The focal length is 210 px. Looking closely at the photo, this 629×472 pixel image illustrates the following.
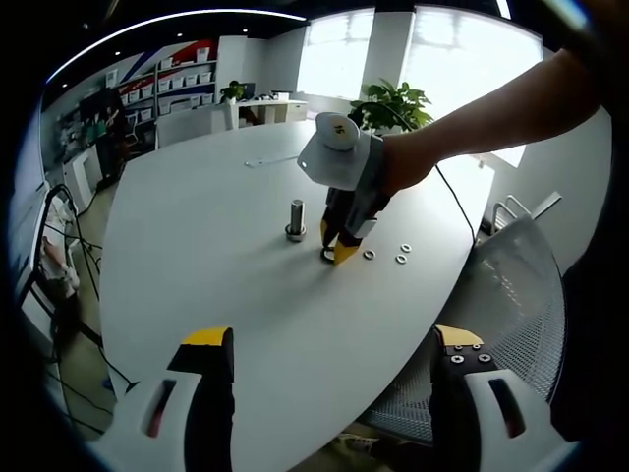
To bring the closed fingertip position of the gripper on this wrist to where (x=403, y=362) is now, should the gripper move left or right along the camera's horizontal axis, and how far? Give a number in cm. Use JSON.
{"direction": "right", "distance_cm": 8.8}

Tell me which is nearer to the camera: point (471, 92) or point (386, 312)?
point (386, 312)

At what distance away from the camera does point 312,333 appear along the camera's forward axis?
0.731 feet

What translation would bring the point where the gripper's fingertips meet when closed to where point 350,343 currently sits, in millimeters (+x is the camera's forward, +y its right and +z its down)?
(103, 25, 62)

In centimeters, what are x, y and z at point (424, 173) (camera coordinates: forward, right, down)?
(21.4, 11.4, -7.7)

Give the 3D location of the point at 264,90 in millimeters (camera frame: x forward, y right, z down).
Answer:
(4242, -1593, -3898)

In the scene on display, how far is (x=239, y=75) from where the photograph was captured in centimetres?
368.2

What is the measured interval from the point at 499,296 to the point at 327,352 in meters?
0.349

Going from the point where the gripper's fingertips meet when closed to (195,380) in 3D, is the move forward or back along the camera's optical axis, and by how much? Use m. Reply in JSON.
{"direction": "back", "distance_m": 0.060}

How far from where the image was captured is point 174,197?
39.8 cm

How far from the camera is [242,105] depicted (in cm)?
253.7

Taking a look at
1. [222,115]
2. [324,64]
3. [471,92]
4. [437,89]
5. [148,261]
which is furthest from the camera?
[324,64]

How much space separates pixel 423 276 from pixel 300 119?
3.815 m

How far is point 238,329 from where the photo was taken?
0.211 m

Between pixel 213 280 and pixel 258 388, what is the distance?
15.8 centimetres

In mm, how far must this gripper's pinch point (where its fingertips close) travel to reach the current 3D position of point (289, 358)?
115

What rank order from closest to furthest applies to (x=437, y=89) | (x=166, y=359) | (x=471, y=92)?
(x=166, y=359), (x=471, y=92), (x=437, y=89)

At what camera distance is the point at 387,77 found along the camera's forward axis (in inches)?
85.30

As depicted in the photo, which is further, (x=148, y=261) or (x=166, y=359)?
(x=148, y=261)

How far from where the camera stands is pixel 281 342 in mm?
209

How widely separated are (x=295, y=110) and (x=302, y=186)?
136.57 inches

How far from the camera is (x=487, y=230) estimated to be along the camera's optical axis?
1.294 m

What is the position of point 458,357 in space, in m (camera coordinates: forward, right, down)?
(0.068, 0.060, 0.053)

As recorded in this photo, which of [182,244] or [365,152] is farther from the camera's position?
[182,244]

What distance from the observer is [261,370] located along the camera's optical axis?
180mm

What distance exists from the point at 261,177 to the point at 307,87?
4.207m

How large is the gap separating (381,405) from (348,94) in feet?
12.792
